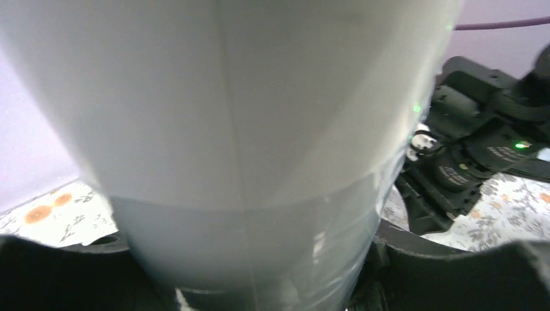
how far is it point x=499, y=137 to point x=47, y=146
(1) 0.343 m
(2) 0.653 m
(2) 0.653 m
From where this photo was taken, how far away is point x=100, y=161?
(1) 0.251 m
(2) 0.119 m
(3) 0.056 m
(3) 0.056 m
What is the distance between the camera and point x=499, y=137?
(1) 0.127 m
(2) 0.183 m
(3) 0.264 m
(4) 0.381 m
(3) 0.264 m
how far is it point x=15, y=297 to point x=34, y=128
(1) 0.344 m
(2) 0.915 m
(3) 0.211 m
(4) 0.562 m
(4) 0.562 m
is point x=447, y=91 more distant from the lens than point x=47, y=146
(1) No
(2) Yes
(1) No
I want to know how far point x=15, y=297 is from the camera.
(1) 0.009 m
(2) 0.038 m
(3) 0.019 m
(2) 0.038 m
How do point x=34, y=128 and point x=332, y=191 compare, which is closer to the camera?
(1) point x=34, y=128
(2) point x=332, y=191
(2) point x=332, y=191
